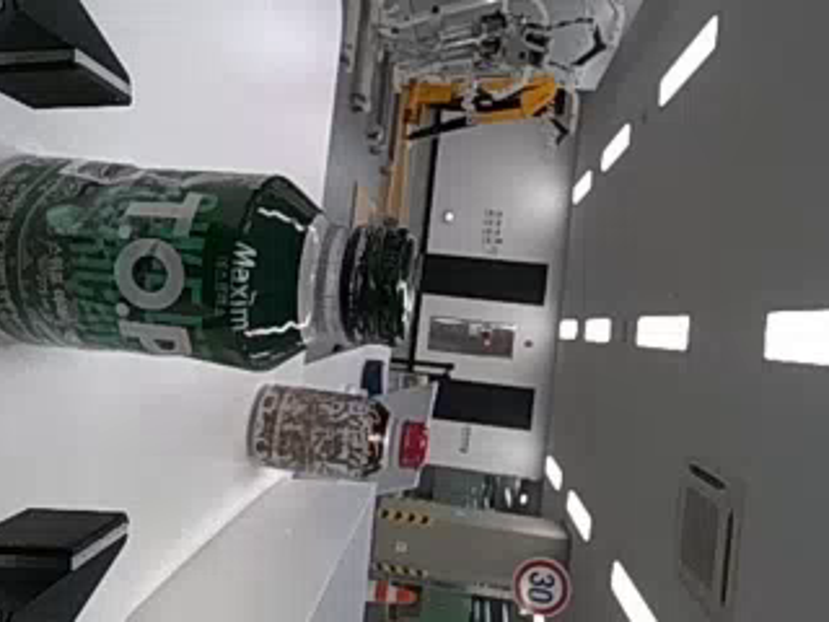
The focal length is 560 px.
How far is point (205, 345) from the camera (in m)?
0.167
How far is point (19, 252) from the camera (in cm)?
16.6
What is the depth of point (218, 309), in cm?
16.0
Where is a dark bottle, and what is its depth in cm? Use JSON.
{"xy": [133, 260], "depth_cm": 15.9}
